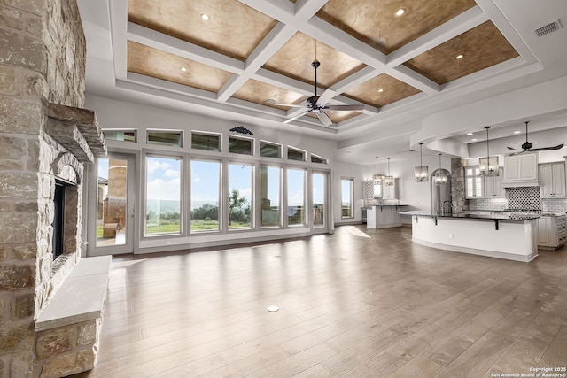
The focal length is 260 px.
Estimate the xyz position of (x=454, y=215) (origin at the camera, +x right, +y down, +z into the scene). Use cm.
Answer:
(425, 66, 657)

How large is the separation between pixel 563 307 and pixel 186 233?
6.69 m

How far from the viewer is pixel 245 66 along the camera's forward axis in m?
4.70

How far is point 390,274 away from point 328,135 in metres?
5.47

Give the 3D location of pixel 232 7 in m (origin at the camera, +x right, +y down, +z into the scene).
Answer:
(-0.65, -2.31, 3.37)

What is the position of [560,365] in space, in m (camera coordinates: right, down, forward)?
(2.12, 1.35, 2.02)

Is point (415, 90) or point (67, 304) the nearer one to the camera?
point (67, 304)

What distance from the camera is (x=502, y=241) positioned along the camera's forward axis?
5.57 m

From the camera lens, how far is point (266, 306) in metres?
3.14

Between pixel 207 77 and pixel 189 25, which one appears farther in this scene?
pixel 207 77

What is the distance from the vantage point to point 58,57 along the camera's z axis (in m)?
2.32

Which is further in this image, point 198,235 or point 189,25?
point 198,235

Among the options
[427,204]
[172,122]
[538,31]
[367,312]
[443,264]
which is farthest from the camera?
[427,204]

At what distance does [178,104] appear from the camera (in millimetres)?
6043

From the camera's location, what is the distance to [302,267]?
4.84 m

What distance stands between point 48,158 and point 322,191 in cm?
816

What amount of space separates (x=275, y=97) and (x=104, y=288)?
5.12 metres

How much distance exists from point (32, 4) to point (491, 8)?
14.9 feet

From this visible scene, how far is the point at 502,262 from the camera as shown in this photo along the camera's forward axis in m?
5.23

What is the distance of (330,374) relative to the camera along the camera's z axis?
6.35ft

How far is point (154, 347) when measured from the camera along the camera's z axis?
7.52 feet

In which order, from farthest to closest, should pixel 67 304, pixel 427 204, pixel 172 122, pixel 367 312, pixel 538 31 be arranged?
pixel 427 204 > pixel 172 122 > pixel 538 31 > pixel 367 312 > pixel 67 304

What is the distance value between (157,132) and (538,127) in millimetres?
9536
